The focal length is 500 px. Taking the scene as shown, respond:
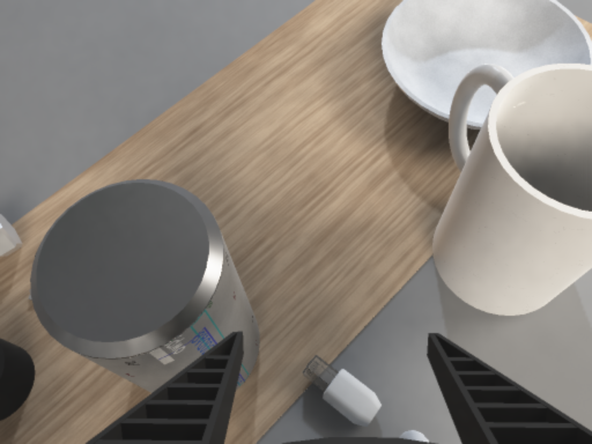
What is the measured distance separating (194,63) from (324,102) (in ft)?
0.344

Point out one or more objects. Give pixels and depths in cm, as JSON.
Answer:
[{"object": "plug", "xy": [343, 391], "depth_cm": 24.8}, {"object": "bowl", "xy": [471, 39], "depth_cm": 36.7}, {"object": "mug", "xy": [498, 212], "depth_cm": 20.4}, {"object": "can", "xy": [141, 282], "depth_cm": 16.3}]

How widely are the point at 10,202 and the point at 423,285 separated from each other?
0.872 feet

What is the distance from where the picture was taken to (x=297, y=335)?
276mm

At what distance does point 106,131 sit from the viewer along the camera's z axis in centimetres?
34.9

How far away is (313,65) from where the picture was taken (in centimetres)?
36.8

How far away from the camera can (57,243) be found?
0.171 metres

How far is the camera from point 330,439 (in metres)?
0.079

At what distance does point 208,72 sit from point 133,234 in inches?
9.06

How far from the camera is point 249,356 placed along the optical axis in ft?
0.805

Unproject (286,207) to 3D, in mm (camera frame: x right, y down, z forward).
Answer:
(-6, -9, 313)

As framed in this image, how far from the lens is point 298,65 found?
0.368 m

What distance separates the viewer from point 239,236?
30.5 cm

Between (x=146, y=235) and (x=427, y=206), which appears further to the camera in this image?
(x=427, y=206)

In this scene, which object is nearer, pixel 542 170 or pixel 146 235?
pixel 146 235

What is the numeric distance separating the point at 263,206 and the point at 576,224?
0.181m

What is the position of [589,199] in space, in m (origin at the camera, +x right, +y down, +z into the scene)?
(0.149, -0.011, 0.255)

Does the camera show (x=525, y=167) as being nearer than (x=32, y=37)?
Yes
